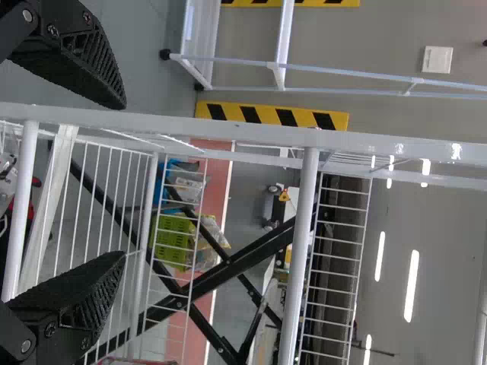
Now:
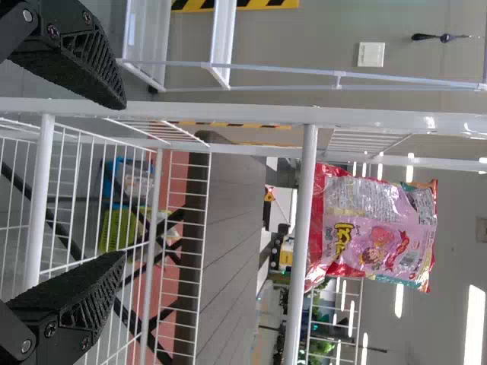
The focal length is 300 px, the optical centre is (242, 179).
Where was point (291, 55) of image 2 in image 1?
[300, 56]
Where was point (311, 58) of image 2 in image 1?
[320, 60]
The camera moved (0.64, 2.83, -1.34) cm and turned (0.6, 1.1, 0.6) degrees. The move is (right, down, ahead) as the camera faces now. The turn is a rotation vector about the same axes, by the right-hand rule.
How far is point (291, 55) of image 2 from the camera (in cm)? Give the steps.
Same point in image 1: (300, 56)
Lens distortion: small
With the camera's turn undone = (300, 56) rotated by (-0.6, -1.1, -0.6) degrees = (293, 60)
Parallax in y = 60 − 55 = 5 px, too small to triangulate
Depth ≈ 154.7 cm
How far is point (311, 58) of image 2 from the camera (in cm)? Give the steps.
Same point in image 1: (320, 60)
Lens distortion: small
With the camera's turn undone = (320, 60) rotated by (-0.6, -1.1, -0.6) degrees = (312, 63)
Parallax in y = 63 − 58 = 5 px, too small to triangulate
Depth ≈ 152.2 cm
